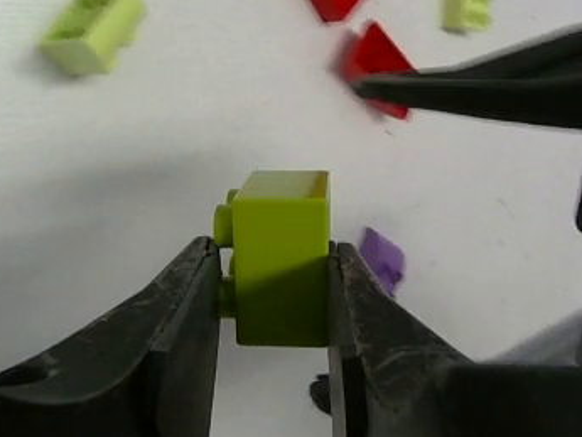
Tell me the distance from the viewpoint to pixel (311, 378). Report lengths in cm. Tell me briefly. Looks like 44cm.
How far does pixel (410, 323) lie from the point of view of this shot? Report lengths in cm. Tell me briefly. Roughly 10cm from the viewpoint.
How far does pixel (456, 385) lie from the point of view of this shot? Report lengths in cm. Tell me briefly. 4cm or so.
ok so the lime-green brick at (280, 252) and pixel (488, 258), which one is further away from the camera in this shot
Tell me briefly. Pixel (488, 258) is deeper.
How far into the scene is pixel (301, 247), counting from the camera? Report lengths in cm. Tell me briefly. Close to 14cm.
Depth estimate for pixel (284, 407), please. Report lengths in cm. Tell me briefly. That's 43cm.
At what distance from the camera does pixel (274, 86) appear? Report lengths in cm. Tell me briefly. About 38cm from the camera.
